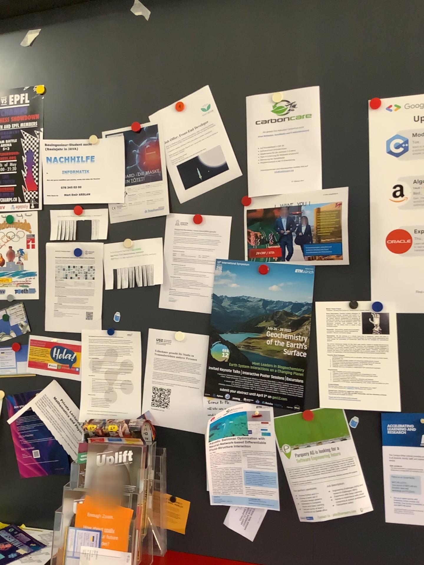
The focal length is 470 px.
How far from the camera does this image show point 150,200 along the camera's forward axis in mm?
1472

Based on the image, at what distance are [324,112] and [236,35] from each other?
36 centimetres

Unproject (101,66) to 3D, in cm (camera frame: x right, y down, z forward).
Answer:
(-36, -68, 153)

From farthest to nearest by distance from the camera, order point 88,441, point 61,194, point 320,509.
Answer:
1. point 61,194
2. point 88,441
3. point 320,509

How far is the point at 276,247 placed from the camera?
1.35 meters

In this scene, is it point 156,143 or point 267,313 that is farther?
point 156,143

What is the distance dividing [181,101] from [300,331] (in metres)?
0.78

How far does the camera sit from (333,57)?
4.34 ft

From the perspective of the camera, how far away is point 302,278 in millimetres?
1332

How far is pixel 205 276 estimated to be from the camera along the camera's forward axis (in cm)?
142

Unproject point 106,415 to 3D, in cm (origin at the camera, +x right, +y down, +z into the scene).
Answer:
(-34, 45, 151)

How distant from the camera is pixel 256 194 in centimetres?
138

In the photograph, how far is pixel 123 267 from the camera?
150cm

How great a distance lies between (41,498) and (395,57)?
174 cm

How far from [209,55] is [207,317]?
0.80 m

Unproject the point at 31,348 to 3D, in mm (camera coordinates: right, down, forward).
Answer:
(-612, 246, 1599)

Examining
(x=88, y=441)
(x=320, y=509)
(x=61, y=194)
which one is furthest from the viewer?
(x=61, y=194)

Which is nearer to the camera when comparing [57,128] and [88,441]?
[88,441]

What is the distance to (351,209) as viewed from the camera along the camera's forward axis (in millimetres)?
1296

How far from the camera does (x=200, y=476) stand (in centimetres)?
142

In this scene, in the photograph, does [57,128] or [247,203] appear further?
[57,128]

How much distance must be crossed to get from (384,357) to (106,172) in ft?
3.32

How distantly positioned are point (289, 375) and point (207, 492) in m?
0.43
